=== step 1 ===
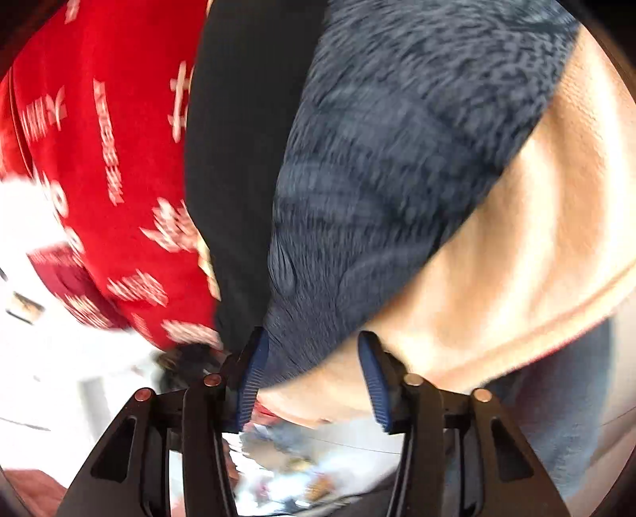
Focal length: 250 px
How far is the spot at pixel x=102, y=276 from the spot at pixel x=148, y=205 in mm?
447 mm
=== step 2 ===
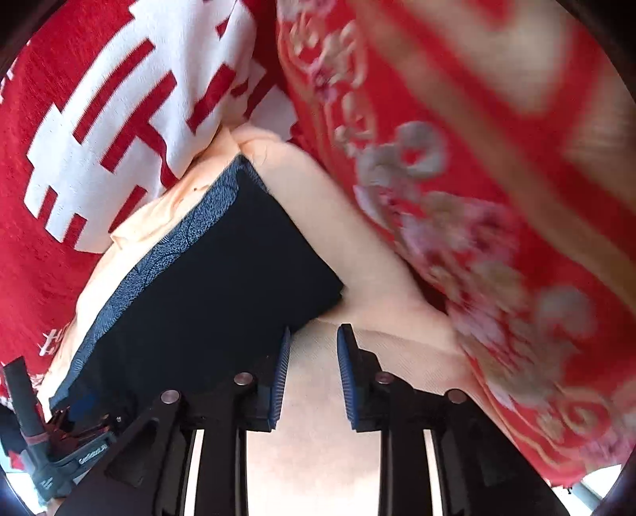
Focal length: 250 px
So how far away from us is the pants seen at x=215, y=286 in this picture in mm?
164 mm
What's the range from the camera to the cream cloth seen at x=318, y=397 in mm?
131 mm
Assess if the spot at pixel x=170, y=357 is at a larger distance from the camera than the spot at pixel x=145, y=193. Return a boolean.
false
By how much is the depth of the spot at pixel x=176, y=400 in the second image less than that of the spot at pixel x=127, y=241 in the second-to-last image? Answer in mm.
486 mm
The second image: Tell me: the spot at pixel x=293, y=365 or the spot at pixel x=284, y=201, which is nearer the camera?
the spot at pixel x=293, y=365
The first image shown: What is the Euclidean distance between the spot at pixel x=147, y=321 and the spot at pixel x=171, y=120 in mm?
1049 mm
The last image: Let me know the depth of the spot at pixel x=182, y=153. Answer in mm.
192 mm
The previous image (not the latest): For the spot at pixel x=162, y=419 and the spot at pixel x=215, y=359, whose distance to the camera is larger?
the spot at pixel x=215, y=359
